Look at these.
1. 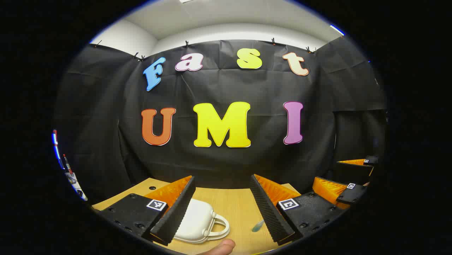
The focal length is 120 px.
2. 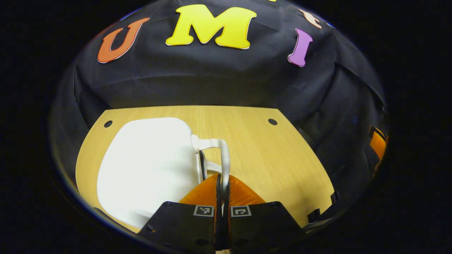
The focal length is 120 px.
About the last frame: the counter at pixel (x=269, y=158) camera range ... 34.9 cm.
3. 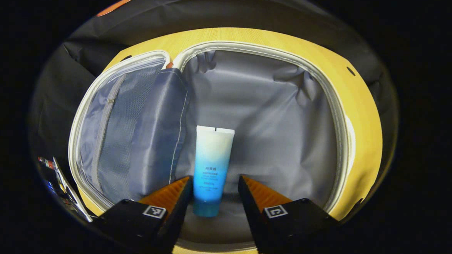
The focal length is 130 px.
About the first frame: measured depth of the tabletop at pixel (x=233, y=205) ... 45.0 cm.
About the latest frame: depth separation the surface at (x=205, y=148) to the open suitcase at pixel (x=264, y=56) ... 2.5 cm.
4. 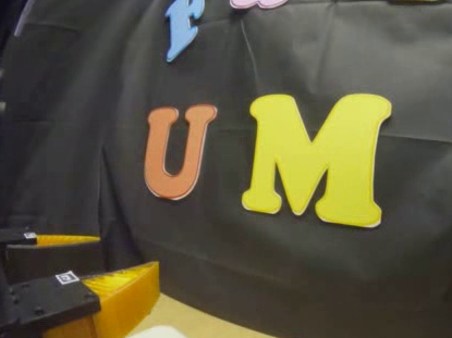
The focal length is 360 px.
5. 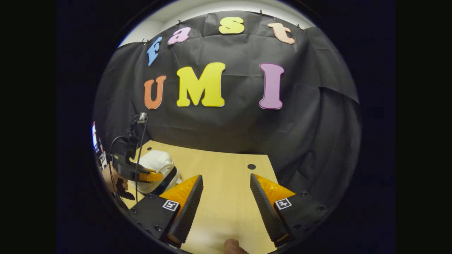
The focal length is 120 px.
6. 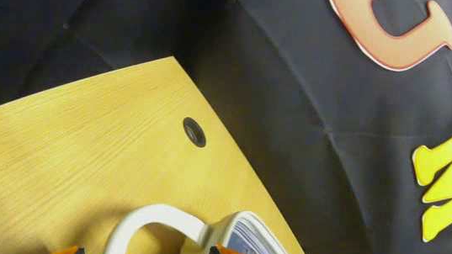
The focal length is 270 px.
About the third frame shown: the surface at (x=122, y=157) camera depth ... 9.9 cm.
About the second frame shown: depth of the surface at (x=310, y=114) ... 63.8 cm.
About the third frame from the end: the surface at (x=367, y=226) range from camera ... 67.0 cm.
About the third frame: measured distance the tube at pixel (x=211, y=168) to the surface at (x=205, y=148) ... 2.3 cm.
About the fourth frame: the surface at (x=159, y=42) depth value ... 126.7 cm.
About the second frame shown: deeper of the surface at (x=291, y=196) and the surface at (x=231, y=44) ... The surface at (x=231, y=44).
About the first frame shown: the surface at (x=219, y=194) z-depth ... 55.9 cm.
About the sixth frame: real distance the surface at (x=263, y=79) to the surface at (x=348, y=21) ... 20.6 cm.
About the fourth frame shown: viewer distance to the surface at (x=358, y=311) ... 68.4 cm.
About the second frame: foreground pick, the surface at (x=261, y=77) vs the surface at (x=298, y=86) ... The surface at (x=261, y=77).
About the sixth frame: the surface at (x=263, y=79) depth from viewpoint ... 46.8 cm.
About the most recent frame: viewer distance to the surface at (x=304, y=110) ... 47.6 cm.
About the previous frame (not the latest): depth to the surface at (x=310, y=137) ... 69.0 cm.
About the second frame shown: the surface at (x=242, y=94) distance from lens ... 51.4 cm.
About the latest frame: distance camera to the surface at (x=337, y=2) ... 39.6 cm.
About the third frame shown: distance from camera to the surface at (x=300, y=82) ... 14.9 cm.
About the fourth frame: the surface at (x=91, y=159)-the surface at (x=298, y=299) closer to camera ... The surface at (x=298, y=299).
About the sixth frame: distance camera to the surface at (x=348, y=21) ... 40.7 cm.
